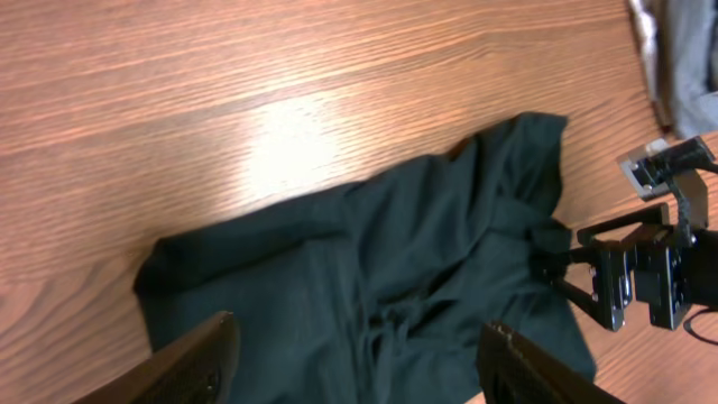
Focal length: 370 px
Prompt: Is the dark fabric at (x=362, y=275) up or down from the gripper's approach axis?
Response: Down.

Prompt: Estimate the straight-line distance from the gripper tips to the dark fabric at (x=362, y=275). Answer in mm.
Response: ~232 mm.

